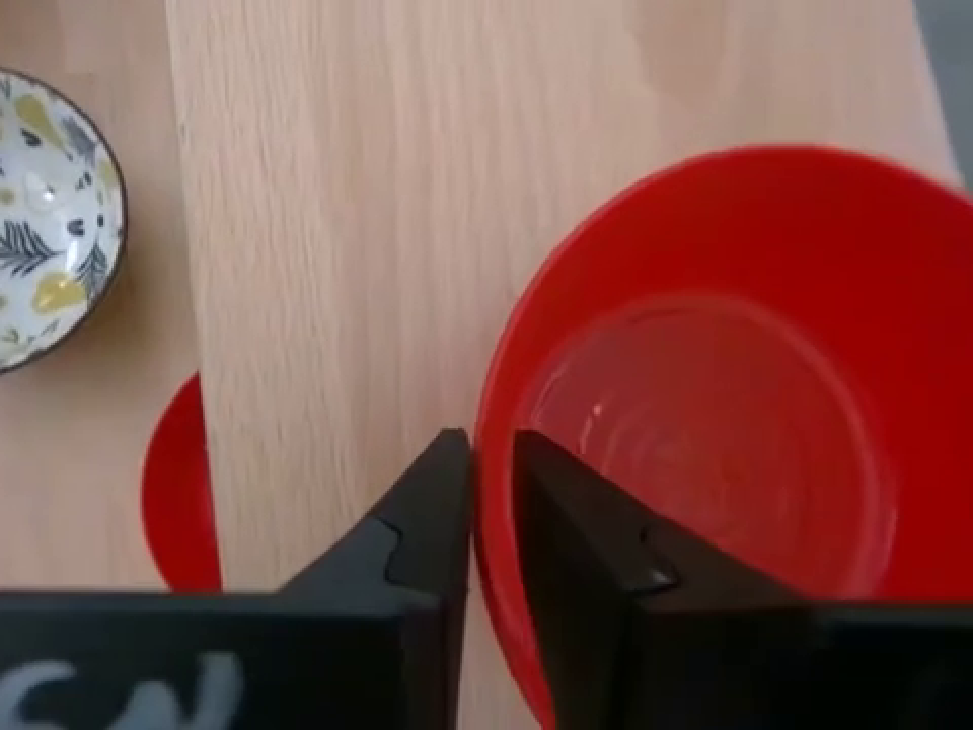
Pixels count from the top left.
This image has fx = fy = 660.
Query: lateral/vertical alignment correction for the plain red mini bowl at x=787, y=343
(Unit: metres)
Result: right by 0.067 metres and up by 0.011 metres
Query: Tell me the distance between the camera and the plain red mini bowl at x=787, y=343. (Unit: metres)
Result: around 0.140 metres
